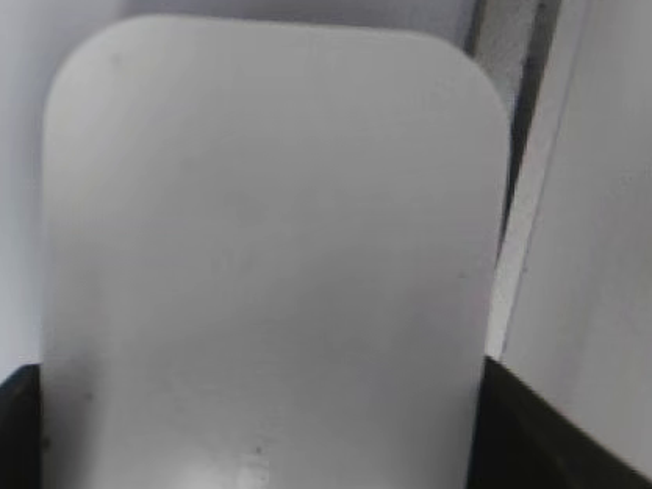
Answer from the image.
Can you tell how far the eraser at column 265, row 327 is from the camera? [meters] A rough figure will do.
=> 0.10 m
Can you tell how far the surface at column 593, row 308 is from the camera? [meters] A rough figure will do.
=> 0.16 m
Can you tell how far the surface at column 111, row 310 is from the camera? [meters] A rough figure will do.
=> 0.10 m
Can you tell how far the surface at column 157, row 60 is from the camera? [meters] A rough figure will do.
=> 0.09 m
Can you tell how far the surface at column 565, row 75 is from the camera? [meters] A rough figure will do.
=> 0.14 m
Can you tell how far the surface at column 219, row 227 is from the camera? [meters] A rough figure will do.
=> 0.10 m
